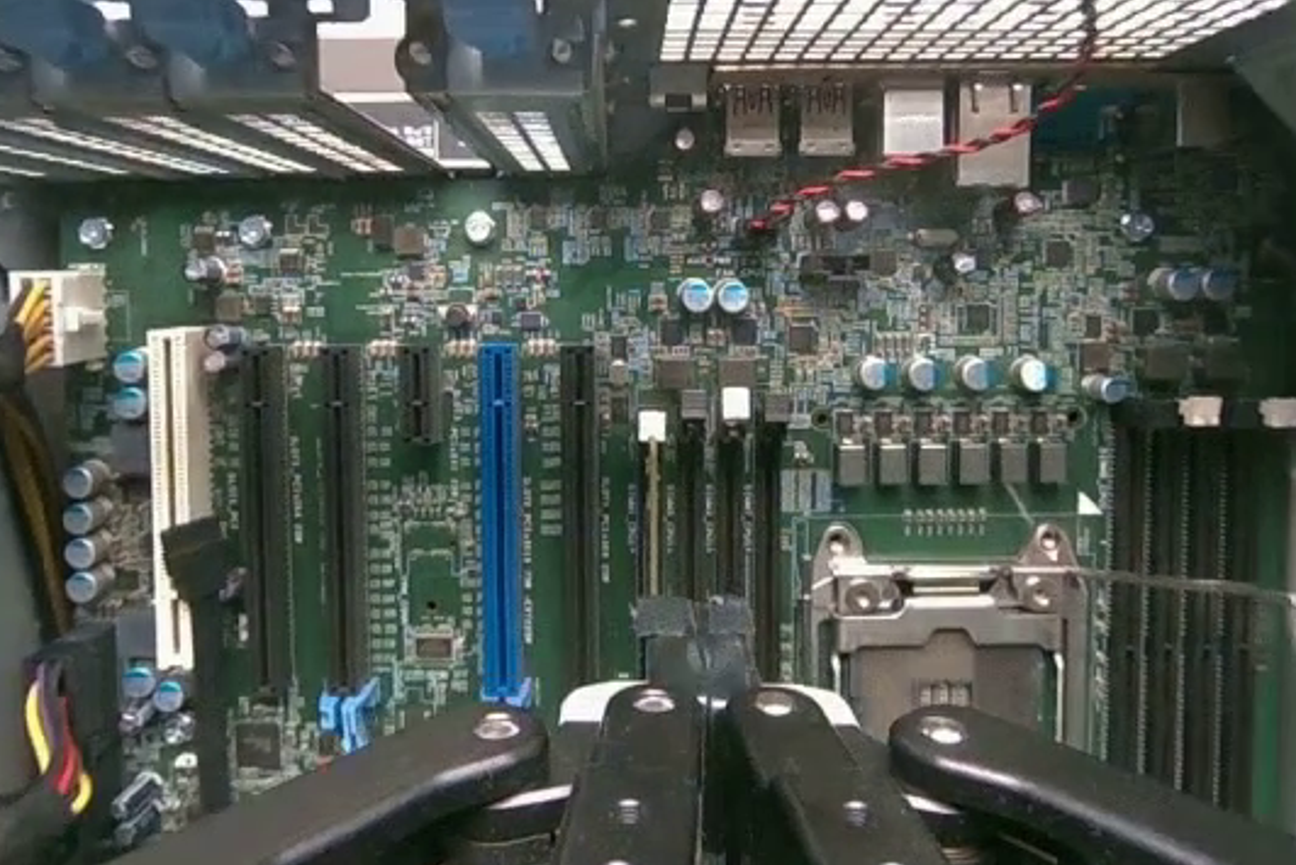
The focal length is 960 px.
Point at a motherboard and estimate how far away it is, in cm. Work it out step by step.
Position in the image: (478, 415)
Opposite edges: (71, 469), (1269, 450)
Span in pixels = √((1269 - 71)² + (469 - 450)²) = 1198 px
True span ≈ 31.2 cm
Depth = focal length × true span / span in pixels = 960 × 31.2 / 1198 = 25.0 cm
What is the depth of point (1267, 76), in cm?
19.2
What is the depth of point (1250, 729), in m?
0.253
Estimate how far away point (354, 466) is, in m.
0.245
